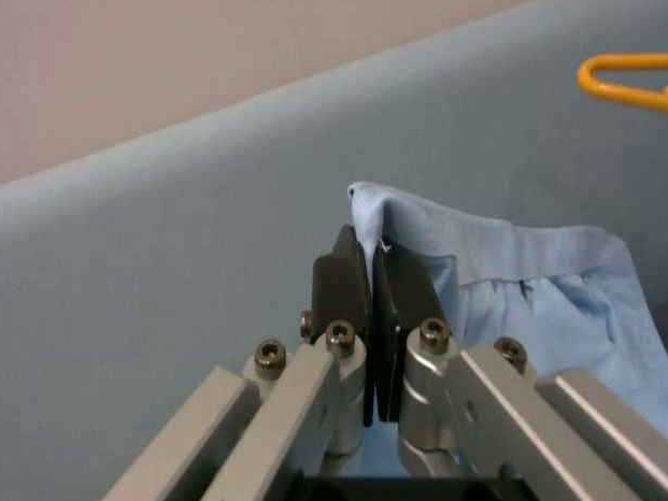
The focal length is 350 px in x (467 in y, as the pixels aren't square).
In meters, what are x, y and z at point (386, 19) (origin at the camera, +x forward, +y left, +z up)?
(0.497, -0.074, 0.247)

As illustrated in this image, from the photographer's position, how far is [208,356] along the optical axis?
1.575 feet

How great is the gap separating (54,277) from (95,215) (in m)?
0.08

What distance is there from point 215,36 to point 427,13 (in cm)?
29.9

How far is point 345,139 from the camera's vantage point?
43.2 cm

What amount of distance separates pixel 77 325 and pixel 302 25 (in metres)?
0.42

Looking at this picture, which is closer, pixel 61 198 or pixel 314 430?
pixel 314 430

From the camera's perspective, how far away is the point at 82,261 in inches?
16.21

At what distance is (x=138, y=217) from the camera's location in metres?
0.41

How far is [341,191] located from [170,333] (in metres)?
0.27

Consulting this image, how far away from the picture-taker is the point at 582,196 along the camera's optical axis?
50.8 centimetres

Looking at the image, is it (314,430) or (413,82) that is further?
(413,82)

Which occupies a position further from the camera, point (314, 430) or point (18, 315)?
point (18, 315)

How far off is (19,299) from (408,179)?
19.32 inches

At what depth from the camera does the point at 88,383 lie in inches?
18.04

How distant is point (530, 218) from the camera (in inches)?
19.83

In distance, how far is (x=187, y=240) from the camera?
43.0 centimetres

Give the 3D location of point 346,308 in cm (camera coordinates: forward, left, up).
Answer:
(10.4, -0.4, -1.3)

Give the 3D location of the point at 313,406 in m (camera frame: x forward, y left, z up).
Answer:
(0.072, 0.004, -0.024)

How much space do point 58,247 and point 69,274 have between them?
27mm

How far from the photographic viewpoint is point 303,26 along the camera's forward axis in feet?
1.58
